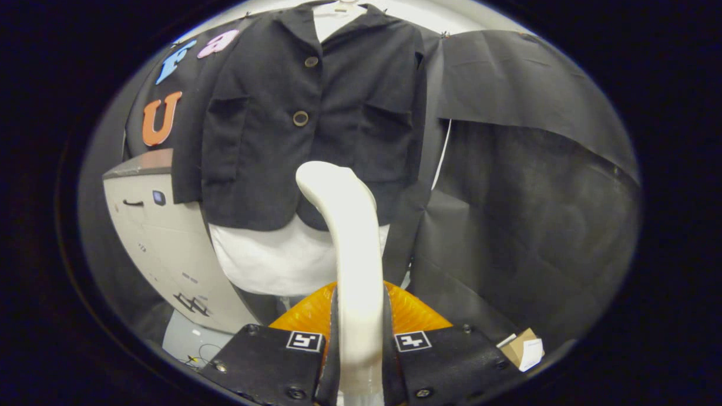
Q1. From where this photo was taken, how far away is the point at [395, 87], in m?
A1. ~0.277 m

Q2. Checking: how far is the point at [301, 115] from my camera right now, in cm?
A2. ~25.0 cm

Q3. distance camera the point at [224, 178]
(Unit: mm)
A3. ~236 mm

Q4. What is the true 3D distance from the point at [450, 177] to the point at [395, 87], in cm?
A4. ~66.5 cm

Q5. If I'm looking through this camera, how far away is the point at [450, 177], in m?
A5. ~0.825 m

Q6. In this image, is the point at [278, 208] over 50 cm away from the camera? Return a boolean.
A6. False

